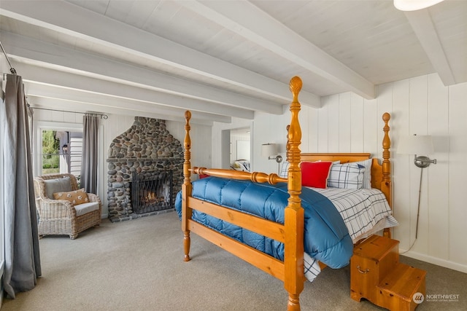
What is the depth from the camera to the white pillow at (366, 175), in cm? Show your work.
Edge pixels: (362, 160), (369, 189)
Actual size parallel to the image plane ≈ 38.2 cm
Size in the image = √((369 − 362)² + (189 − 160)²) = 30 px
Focal length ≈ 220 px
Depth = focal length × actual size / size in the image = 220 × 38.2 / 30 = 280.1 cm
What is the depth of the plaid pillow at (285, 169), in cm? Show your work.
Edge pixels: (285, 161), (283, 178)
Actual size parallel to the image plane ≈ 26.8 cm
Size in the image = √((285 − 283)² + (178 − 161)²) = 17 px
Depth = focal length × actual size / size in the image = 220 × 26.8 / 17 = 346.8 cm
